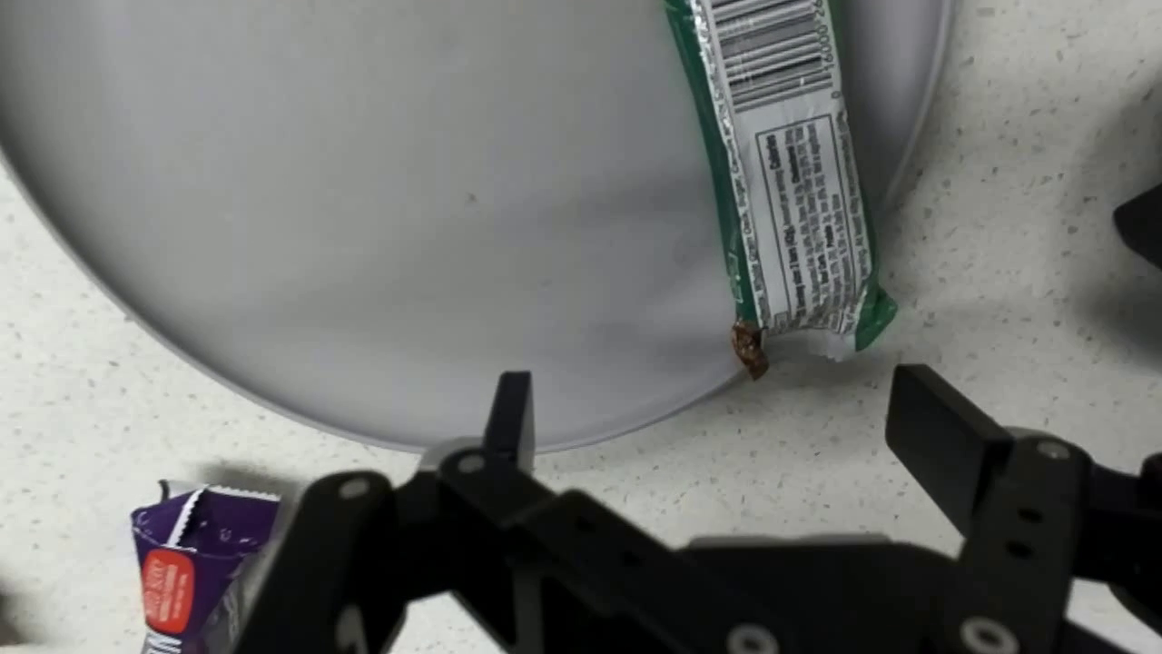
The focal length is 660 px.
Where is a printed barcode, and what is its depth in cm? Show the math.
Pixel: (773, 30)
Edge pixels: (723, 55), (830, 41)
Size in the image = √((830 − 723)² + (55 − 41)²) = 108 px
Real size ≈ 2.6 cm
Depth = focal length × real size ÷ size in the image = 660 × 2.6 ÷ 108 = 15.9 cm
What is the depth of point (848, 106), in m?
0.19
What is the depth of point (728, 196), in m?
0.18
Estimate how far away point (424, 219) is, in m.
0.21
